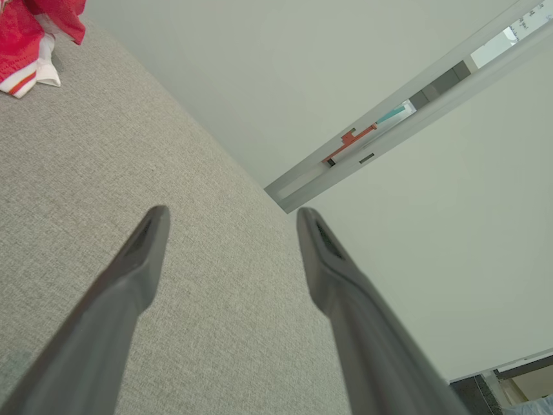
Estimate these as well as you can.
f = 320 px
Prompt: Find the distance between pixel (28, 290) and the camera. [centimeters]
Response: ~14.3 centimeters

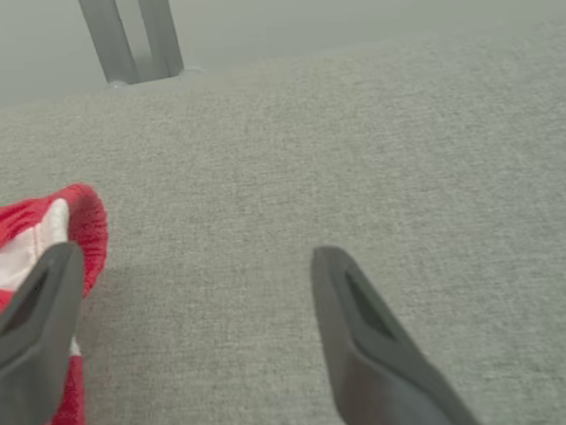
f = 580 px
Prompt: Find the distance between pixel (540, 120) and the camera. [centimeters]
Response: ~26.1 centimeters

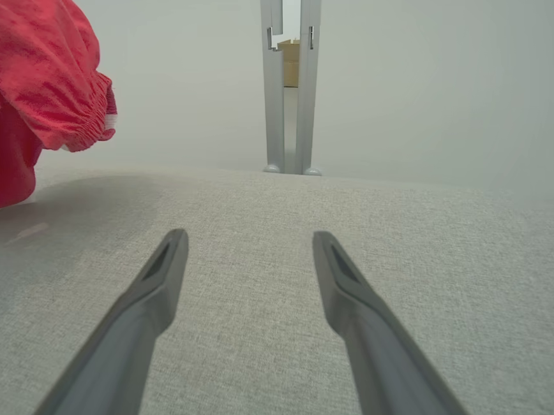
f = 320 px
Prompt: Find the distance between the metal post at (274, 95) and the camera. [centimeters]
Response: ~61.4 centimeters

